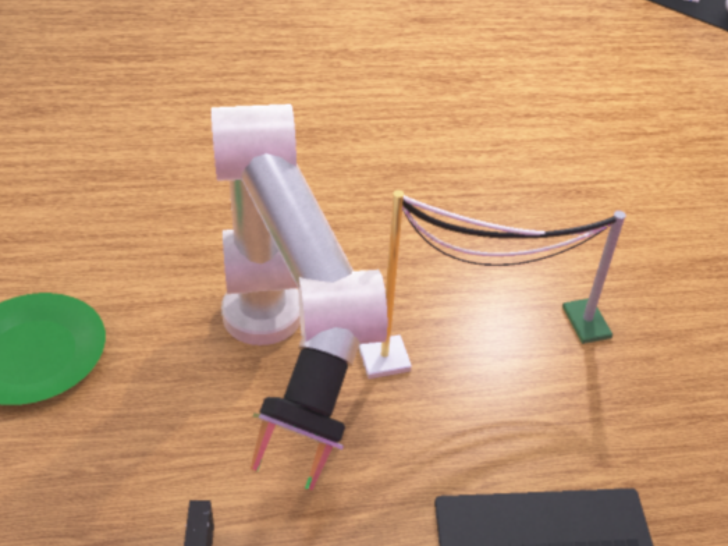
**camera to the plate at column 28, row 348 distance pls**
5.0ft

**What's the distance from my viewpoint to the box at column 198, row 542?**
4.0ft

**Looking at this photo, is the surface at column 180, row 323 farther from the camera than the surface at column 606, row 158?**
no

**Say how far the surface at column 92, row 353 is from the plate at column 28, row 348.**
0.3ft

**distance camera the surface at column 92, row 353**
4.9ft

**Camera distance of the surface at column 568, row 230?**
4.7ft

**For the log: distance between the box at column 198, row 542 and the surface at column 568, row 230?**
2.3ft

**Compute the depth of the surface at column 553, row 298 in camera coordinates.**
5.4ft

